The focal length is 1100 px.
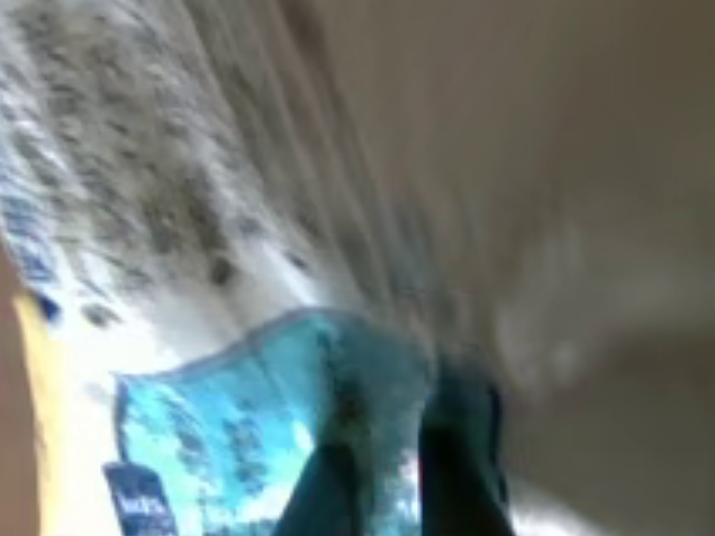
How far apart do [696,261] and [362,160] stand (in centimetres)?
3.0

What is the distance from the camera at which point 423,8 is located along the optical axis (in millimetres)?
85

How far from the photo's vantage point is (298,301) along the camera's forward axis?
0.337ft

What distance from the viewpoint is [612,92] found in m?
0.086

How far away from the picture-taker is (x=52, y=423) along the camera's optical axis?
12.0 cm

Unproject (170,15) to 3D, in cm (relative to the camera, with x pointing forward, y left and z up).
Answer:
(8.8, 1.5, 2.1)

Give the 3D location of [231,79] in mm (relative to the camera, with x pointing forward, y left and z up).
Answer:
(91, 11, 16)

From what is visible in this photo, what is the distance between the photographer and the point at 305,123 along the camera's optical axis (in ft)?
0.305

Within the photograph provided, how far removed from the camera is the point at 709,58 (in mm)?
83

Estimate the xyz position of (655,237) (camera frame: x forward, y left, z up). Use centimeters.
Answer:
(9.4, -2.6, 0.3)

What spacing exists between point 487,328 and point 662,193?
2.1cm

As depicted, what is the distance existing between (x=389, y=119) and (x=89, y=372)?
43 mm

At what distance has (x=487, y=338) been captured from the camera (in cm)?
10.2

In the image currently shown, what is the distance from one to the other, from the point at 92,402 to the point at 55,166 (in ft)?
0.090

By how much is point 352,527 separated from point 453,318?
0.027 metres

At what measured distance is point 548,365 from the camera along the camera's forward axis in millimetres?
104

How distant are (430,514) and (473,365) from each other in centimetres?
2.6

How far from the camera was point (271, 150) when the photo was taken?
95 mm
